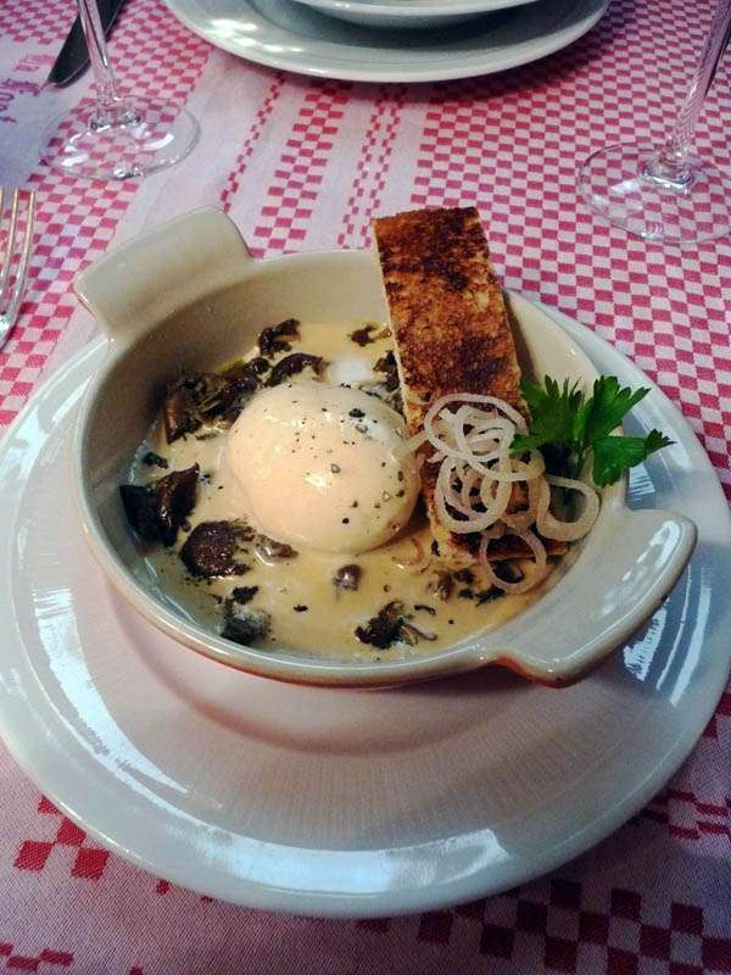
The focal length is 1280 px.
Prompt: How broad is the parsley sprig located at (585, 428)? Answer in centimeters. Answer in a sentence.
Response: I'd say 3.9 centimeters.

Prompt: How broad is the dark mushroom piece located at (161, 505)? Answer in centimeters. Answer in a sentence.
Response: I'd say 1.8 centimeters.

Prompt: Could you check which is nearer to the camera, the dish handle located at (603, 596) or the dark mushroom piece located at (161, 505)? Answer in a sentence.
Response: The dish handle sits closer.

